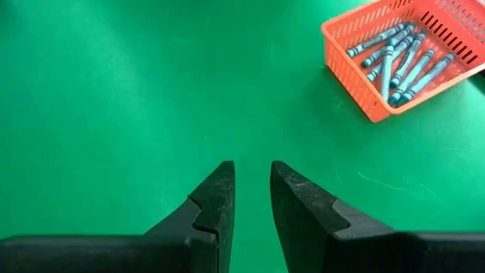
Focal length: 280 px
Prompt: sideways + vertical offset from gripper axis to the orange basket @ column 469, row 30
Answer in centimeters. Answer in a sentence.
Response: The alignment correction needed for the orange basket @ column 469, row 30 in the gripper's own frame is 23.6 cm to the right and 5.0 cm up.

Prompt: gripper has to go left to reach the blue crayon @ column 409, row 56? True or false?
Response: False.

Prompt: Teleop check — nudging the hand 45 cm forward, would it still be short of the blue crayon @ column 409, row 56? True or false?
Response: False.

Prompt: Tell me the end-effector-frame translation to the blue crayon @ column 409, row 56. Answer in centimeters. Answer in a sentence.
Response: In the end effector's frame, the offset from the fingertips to the blue crayon @ column 409, row 56 is 18.7 cm to the right, 2.3 cm up and 22.2 cm forward.

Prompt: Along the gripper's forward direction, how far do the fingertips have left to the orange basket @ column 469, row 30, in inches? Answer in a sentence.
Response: The axial distance from the jaws to the orange basket @ column 469, row 30 is 8.3 in.

